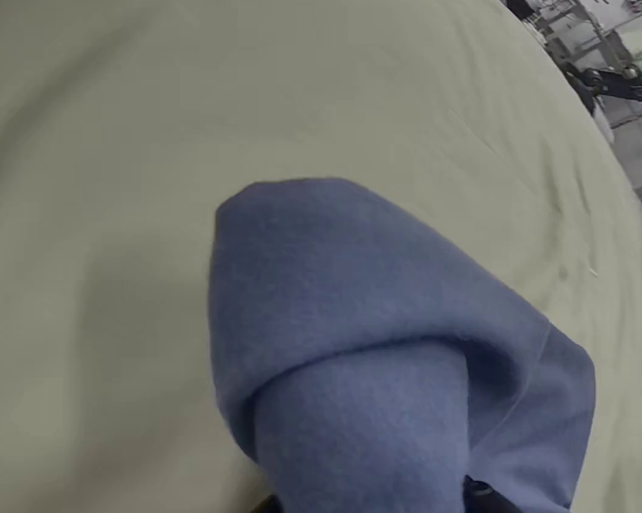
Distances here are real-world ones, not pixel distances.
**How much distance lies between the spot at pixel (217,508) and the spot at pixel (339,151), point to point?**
About 17.6 cm, straight-line.

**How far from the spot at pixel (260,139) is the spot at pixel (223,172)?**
2.8 cm

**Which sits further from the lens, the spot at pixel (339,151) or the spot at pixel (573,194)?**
The spot at pixel (573,194) is the more distant one.

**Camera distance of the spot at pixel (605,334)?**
The camera is 31.1 cm from the spot at pixel (605,334).

